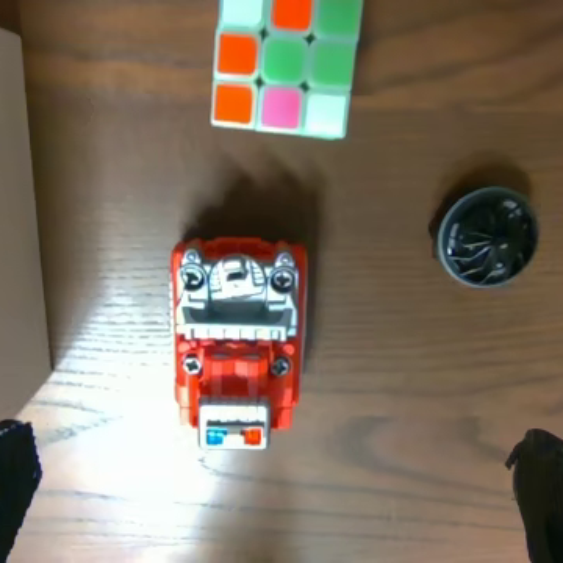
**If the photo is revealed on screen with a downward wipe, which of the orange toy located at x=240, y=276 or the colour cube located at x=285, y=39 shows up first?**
the colour cube

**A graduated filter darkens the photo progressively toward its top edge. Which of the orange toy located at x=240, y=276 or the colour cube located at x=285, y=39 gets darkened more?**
the colour cube

